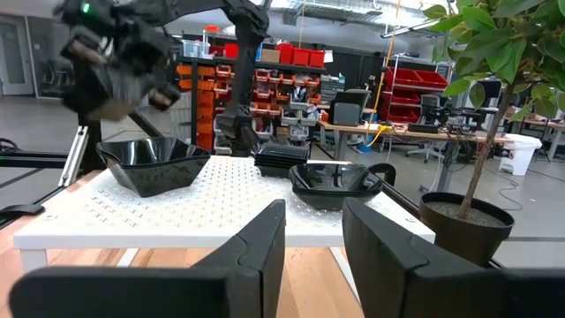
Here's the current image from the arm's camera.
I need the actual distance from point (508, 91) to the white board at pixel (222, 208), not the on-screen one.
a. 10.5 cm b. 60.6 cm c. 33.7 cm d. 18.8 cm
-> c
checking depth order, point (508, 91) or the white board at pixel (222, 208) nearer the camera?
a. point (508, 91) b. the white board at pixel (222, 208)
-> b
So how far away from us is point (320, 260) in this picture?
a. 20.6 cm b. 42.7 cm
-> b
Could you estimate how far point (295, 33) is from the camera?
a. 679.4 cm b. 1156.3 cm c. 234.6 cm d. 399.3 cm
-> d
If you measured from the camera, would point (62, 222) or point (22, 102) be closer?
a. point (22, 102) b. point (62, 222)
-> b
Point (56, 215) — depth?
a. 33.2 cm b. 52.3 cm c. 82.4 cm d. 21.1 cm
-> d
